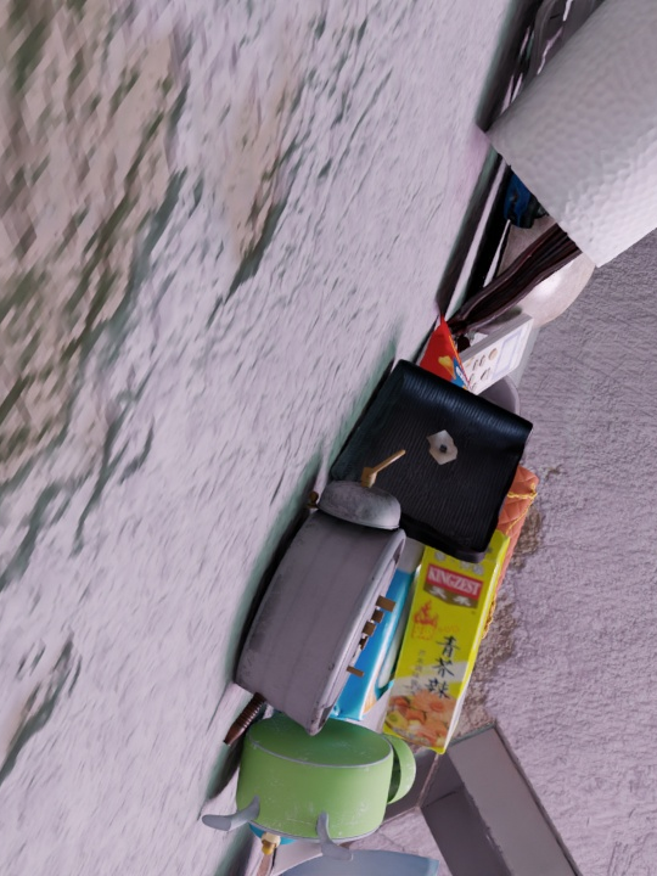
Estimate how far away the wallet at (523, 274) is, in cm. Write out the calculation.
Edge pixels: (449, 327), (570, 237)
Real size across the view: about 10.3 cm
Size in the image = sqrt((570 - 449)^2 + (327 - 237)^2) = 151 px
Focal length: about 1120 px
Distance = focal length * real size / size in the image = 1120 * 10.3 / 151 = 76.4 cm
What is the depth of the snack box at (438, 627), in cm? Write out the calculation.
Edge pixels: (498, 530), (435, 752)
Real size across the view: about 13.0 cm
Size in the image = sqrt((498 - 435)^2 + (752 - 530)^2) = 231 px
Distance = focal length * real size / size in the image = 1120 * 13.0 / 231 = 63.0 cm
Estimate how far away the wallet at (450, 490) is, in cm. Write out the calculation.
Edge pixels: (355, 422), (505, 497)
Real size across the view: about 9.0 cm
Size in the image = sqrt((505 - 355)^2 + (497 - 422)^2) = 168 px
Distance = focal length * real size / size in the image = 1120 * 9.0 / 168 = 60.0 cm
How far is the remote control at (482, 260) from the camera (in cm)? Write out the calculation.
Edge pixels: (513, 173), (456, 340)
Real size across the view: about 14.0 cm
Size in the image = sqrt((513 - 456)^2 + (340 - 173)^2) = 176 px
Distance = focal length * real size / size in the image = 1120 * 14.0 / 176 = 89.1 cm
